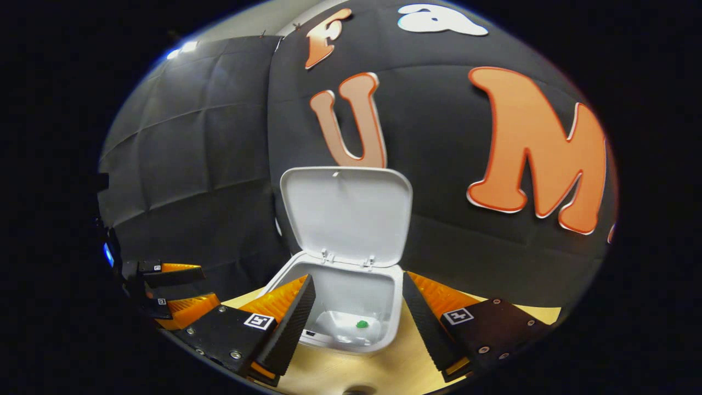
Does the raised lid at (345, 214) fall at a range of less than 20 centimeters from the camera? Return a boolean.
False
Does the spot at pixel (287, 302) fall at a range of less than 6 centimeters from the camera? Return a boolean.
False
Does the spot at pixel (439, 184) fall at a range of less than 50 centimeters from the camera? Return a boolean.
True
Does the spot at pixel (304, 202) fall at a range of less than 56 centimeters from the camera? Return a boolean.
True
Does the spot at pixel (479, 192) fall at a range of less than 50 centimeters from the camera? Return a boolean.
True
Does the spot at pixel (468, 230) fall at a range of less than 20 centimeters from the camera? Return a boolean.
False
